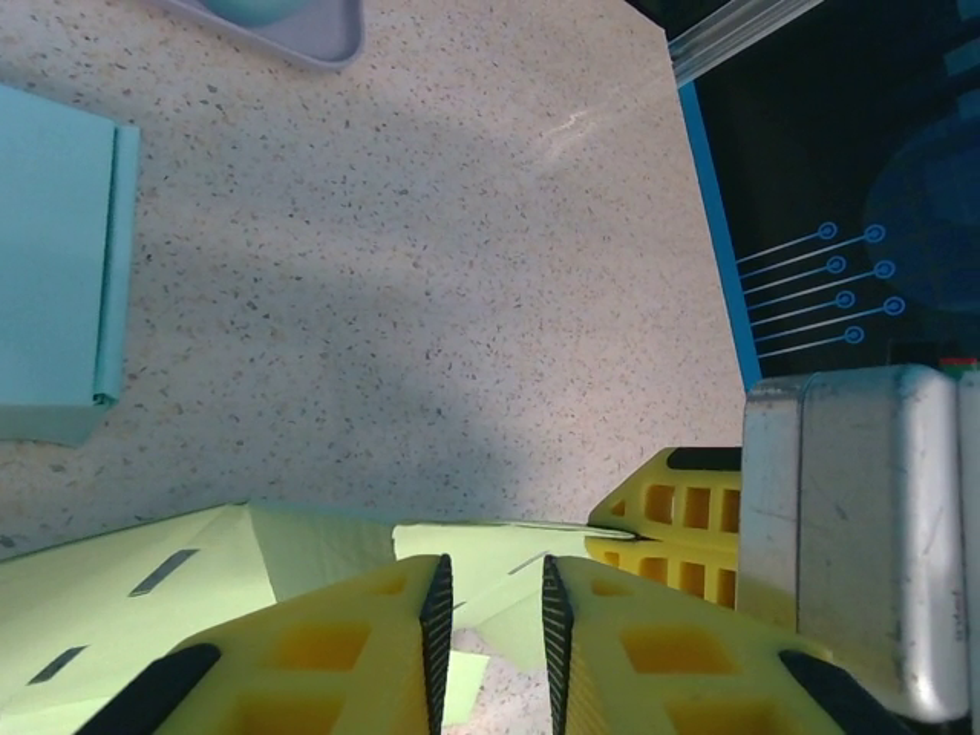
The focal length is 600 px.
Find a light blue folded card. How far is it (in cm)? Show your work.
Position in the image: (54, 261)
Opposite edges: (69, 107), (69, 444)
Apparent span = 444 - 107 = 337 px
Real span ≈ 11.3 cm
Distance = focal length · real span / apparent span = 600 · 11.3 / 337 = 20.1 cm
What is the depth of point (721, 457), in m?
0.152
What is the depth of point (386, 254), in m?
0.326
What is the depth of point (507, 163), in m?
0.417
